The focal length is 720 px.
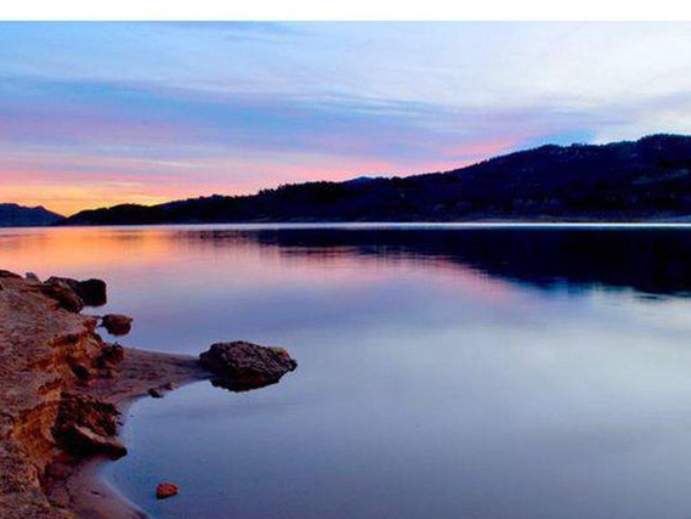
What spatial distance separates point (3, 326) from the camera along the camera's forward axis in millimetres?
8407

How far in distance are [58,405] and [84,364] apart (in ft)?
7.35

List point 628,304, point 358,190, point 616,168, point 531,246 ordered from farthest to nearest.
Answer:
1. point 358,190
2. point 616,168
3. point 531,246
4. point 628,304

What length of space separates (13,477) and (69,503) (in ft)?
3.03

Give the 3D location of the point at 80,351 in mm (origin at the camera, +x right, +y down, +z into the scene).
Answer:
(-3264, 1138, 8777)

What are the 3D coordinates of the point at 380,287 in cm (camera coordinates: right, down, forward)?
(102, 81, 2083)

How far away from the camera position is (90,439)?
6.56 m

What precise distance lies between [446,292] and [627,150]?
92.4 ft

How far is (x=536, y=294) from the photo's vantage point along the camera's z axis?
19.0 metres

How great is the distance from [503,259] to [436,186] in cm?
3958

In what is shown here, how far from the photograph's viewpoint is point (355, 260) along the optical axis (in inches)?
1180

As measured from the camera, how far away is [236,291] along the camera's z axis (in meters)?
20.5

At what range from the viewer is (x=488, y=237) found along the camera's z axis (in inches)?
1950

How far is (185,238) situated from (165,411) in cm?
4925

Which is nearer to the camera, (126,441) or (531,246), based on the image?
(126,441)

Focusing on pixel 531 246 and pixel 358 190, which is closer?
pixel 531 246

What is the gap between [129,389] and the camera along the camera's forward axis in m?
8.90

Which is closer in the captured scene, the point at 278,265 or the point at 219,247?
the point at 278,265

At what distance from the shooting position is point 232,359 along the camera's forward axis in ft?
31.9

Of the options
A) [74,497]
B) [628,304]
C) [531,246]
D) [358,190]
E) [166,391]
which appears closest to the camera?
[74,497]

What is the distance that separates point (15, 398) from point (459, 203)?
65.1 meters

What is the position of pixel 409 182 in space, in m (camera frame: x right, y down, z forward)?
(5.94, -7.03, 66.89)

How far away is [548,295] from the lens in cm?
1876
